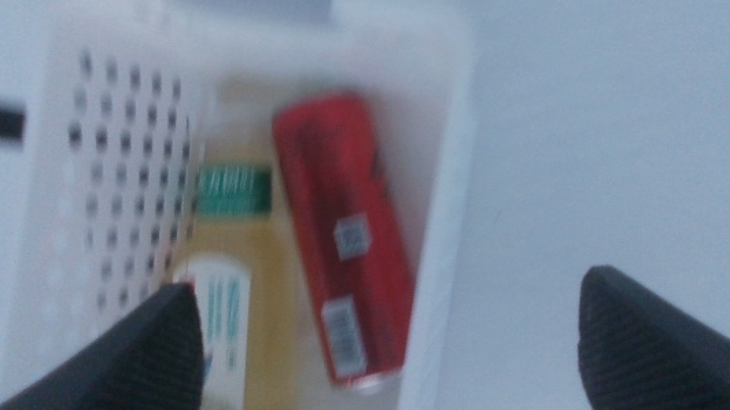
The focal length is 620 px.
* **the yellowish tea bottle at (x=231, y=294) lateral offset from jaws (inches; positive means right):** -3.1
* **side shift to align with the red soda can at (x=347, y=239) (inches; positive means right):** -0.8
